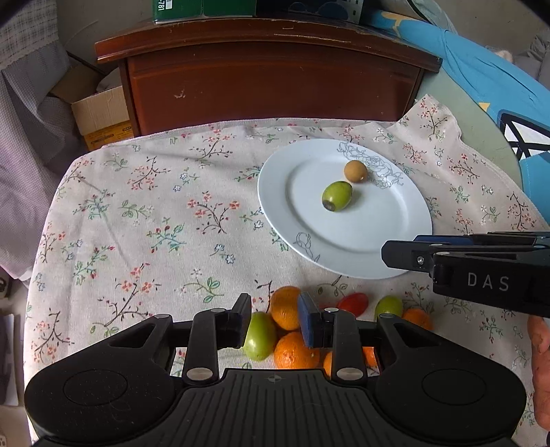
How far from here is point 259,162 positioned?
307 mm

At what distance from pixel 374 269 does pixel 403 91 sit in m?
0.324

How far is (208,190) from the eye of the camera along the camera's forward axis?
272 millimetres

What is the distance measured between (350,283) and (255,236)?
0.099m

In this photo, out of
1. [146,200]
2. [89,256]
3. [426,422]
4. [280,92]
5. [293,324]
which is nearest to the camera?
[426,422]

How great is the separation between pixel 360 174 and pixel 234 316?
0.239 m

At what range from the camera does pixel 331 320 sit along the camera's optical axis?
10.5 cm

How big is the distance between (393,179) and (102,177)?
376 millimetres

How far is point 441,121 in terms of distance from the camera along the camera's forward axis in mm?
311

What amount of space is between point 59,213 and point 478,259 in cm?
37.9

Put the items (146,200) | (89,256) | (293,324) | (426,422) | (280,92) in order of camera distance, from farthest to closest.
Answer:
(280,92), (146,200), (89,256), (293,324), (426,422)

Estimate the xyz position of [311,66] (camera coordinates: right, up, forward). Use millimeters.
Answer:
(48, 225, 281)

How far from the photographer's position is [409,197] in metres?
0.285

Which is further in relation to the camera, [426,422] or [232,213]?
[232,213]

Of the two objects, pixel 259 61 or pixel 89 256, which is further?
pixel 259 61

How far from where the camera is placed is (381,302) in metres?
0.194

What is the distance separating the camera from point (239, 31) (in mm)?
210

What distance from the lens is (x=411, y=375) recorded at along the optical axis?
0.055m

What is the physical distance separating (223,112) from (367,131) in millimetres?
228

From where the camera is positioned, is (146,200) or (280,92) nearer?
(146,200)

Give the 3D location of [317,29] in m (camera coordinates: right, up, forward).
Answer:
(0.050, 0.245, 0.225)

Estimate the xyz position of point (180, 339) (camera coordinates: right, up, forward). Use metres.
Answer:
(-0.038, -0.041, 0.092)

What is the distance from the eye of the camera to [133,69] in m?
0.219
